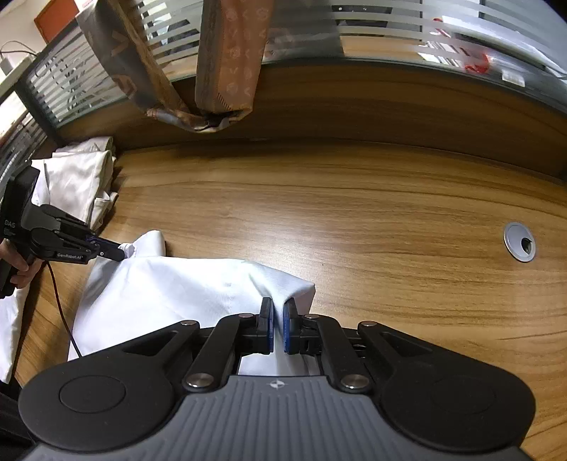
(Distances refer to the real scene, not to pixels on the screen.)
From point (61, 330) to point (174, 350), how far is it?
429 millimetres

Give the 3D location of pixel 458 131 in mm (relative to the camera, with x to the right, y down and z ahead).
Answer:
(247, -157, 283)

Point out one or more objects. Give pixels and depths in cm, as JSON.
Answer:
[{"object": "wooden desk", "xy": [354, 220], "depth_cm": 29.1}]

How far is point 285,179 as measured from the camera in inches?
13.60

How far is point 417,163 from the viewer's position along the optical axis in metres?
0.311

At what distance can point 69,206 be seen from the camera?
0.403 metres

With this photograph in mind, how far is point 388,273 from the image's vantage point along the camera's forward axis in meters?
0.253

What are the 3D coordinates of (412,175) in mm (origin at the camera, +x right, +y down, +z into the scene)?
(170, -90, 303)

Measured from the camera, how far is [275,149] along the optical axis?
0.382 m

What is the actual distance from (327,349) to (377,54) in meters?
0.336

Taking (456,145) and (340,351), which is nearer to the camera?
(340,351)

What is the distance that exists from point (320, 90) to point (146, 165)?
0.353 m

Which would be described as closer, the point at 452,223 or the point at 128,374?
the point at 128,374

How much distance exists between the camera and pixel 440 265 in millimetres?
244

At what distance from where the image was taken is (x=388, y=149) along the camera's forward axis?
1.092 feet

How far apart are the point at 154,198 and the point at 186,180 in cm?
6.3

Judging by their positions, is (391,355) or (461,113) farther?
(461,113)

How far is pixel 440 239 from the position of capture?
0.256 m
